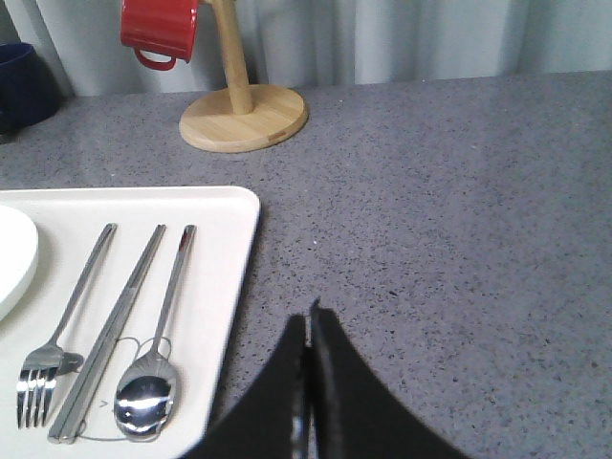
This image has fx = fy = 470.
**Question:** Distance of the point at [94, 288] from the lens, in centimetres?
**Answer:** Depth: 36.6 centimetres.

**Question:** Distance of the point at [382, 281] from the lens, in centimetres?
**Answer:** Depth: 34.8 centimetres.

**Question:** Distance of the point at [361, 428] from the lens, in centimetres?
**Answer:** Depth: 6.7 centimetres.

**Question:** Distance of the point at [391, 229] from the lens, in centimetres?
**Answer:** Depth: 39.1 centimetres.

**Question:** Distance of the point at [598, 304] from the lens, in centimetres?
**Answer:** Depth: 31.7 centimetres.

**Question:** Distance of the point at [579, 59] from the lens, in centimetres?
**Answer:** Depth: 57.7 centimetres.

